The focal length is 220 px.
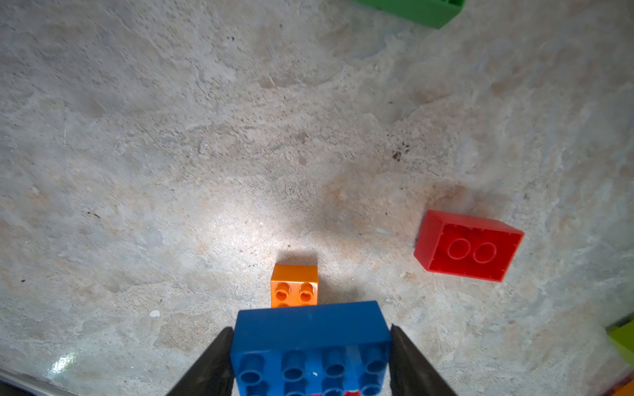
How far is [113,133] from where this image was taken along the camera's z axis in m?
0.146

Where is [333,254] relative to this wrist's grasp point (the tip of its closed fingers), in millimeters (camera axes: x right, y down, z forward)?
(18, -20, 67)

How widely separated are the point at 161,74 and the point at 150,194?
7.4cm

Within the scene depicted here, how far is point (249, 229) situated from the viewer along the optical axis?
0.159 m

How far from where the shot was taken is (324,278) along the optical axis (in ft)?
0.555

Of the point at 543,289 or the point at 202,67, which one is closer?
the point at 202,67

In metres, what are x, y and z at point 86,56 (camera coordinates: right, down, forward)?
(-0.133, -0.086, 0.134)

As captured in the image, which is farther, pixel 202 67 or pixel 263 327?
pixel 202 67

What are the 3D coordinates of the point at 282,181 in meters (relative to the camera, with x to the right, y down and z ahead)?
(-0.017, -0.018, 0.152)

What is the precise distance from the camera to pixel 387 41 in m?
0.127

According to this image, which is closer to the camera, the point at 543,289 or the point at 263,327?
the point at 263,327

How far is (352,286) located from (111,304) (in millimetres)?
196

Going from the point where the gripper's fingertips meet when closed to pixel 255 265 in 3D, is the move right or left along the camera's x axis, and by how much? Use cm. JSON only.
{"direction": "left", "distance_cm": 4.0}

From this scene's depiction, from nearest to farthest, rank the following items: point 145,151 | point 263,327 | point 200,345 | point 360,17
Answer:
point 263,327, point 360,17, point 145,151, point 200,345

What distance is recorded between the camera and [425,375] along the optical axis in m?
0.067

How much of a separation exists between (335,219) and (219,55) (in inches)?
4.66

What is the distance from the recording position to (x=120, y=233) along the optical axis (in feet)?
0.544

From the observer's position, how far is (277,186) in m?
0.152

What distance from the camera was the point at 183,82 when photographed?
136mm

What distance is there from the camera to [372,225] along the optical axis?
15.5 centimetres

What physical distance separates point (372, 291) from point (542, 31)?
178 millimetres

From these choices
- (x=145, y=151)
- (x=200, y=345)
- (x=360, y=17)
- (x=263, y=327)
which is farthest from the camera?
(x=200, y=345)

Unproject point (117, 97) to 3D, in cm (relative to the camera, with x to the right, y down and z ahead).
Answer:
(-11.9, -6.6, 14.0)

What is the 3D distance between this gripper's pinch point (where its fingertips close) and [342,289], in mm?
81

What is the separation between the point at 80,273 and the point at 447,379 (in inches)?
12.46

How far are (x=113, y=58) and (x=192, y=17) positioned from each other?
0.178ft

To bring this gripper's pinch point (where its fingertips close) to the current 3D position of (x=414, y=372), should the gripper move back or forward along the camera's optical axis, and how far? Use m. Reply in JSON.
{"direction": "back", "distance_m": 0.027}
